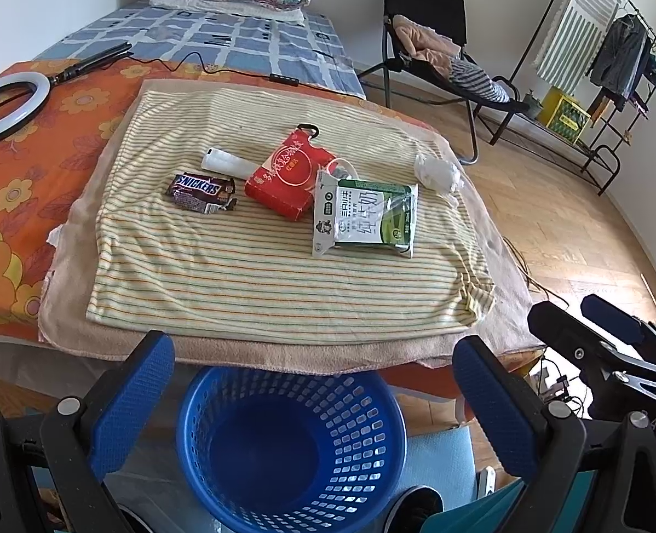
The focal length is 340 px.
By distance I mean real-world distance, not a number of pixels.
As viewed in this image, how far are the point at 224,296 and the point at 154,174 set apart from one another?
197 mm

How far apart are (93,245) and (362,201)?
30.4cm

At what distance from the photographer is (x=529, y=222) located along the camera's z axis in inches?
52.15

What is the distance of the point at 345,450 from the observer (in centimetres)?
45.5

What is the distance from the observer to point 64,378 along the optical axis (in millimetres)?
442

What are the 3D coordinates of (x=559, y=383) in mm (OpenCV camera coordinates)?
(602, 315, 688)

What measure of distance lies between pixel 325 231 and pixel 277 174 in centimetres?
10.0

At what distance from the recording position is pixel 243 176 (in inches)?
16.41

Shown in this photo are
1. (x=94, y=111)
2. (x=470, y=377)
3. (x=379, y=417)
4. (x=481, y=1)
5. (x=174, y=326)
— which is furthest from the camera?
(x=481, y=1)

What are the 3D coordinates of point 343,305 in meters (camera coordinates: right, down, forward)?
(0.016, 0.042, 0.363)

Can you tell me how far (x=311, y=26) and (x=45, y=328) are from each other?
150.5cm

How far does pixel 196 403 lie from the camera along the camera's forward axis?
1.068ft

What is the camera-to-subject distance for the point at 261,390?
49.9 cm

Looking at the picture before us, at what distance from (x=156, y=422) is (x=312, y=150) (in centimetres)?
50.0

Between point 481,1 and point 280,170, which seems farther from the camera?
point 481,1

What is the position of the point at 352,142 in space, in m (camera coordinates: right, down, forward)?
(0.044, -0.214, 0.560)

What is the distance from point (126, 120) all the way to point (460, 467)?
2.947 ft

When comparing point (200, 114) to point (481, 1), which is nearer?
point (200, 114)

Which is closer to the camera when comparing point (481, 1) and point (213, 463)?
point (213, 463)

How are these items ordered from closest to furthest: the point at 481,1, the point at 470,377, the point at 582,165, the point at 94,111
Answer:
1. the point at 470,377
2. the point at 94,111
3. the point at 481,1
4. the point at 582,165

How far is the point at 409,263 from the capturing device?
0.43 m

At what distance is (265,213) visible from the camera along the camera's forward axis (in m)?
0.40

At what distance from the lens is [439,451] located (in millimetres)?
596
